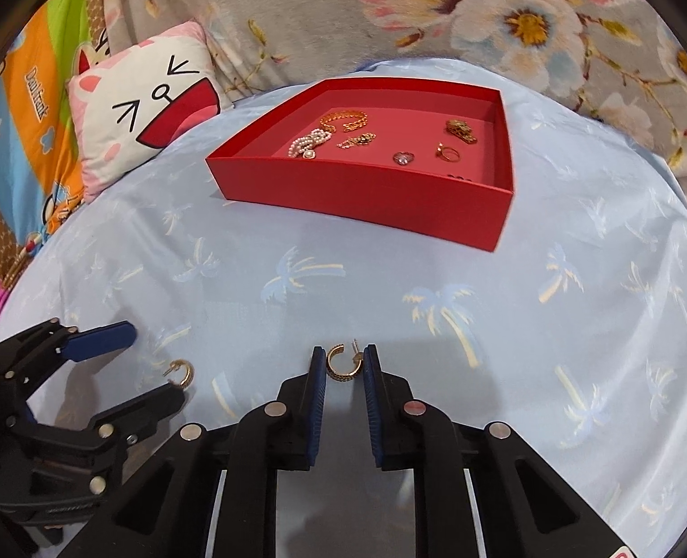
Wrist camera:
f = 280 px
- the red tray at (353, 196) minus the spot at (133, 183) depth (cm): -17
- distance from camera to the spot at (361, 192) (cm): 17
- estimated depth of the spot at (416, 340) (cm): 13
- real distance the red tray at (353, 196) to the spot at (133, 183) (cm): 41
